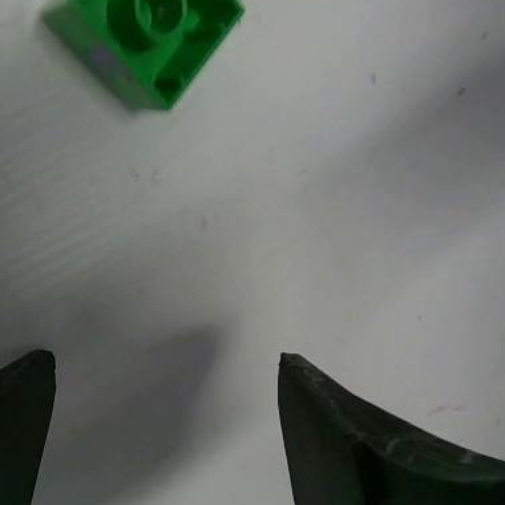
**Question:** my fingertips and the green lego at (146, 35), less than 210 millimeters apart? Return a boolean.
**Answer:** true

